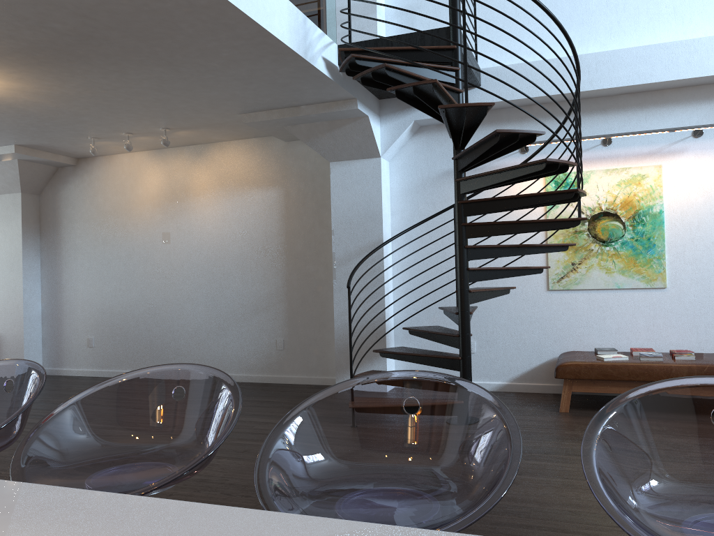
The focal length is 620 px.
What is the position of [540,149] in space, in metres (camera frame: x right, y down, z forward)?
(1.70, -1.09, 5.72)

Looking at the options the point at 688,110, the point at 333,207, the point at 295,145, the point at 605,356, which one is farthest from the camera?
the point at 295,145

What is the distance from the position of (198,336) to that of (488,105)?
5.04 m

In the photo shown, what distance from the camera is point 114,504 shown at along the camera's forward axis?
1.06 metres

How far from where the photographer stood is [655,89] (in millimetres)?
6018

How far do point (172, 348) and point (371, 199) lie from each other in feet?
11.0

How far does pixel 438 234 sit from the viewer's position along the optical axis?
6791 millimetres

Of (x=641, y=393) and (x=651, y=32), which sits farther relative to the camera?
(x=651, y=32)

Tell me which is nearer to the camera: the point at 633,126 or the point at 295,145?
the point at 633,126

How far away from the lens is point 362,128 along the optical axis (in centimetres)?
648

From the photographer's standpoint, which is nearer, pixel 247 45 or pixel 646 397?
pixel 646 397

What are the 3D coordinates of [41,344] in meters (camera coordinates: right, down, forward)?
(-4.46, 1.08, 8.74)

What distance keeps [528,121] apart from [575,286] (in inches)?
70.2

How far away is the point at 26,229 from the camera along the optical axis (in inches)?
338

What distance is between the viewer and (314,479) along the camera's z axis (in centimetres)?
132

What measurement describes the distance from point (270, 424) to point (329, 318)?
2.10m

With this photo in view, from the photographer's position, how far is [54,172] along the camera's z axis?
28.4 feet

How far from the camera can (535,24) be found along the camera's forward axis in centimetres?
645

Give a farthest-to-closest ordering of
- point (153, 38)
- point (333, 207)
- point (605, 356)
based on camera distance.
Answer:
point (333, 207) > point (605, 356) > point (153, 38)

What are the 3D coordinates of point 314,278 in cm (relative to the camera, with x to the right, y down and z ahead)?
(-50, 13, 730)

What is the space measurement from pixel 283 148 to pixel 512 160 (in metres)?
2.71

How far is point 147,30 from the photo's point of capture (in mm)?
4280

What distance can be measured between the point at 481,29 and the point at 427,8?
2.23ft
